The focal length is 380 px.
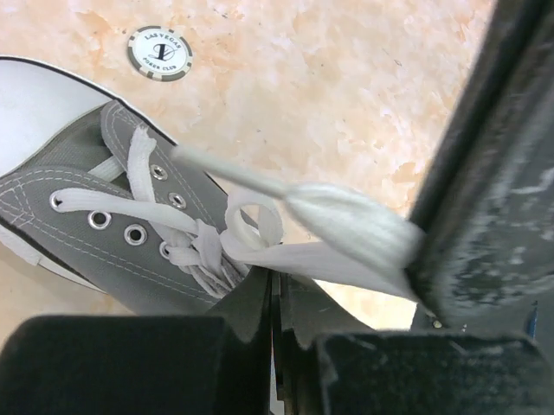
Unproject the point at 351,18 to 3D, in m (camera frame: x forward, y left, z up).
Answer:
(0.322, -0.064, 0.164)

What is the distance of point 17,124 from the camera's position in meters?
0.156

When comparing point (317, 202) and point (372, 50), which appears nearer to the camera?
point (317, 202)

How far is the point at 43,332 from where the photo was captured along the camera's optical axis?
33 millimetres

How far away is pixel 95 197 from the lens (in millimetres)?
146

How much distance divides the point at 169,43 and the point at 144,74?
1.16 inches

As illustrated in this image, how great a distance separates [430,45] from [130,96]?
0.283m

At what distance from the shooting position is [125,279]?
0.157 meters

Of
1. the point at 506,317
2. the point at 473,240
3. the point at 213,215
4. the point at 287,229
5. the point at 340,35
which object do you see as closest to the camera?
the point at 473,240

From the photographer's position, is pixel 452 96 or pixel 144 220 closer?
pixel 144 220

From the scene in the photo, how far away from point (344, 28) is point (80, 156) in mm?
246

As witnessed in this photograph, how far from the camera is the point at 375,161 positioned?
0.285 meters

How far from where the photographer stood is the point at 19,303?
17.5cm

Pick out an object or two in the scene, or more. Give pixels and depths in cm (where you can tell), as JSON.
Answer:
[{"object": "poker chip", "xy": [159, 53], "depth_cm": 23.8}, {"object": "white laces", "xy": [165, 212]}]

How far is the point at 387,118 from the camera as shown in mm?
303

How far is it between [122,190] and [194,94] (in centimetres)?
10.7

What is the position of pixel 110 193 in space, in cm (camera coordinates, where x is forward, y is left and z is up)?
(15.6, 6.9, 0.6)

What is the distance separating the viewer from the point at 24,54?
209 millimetres
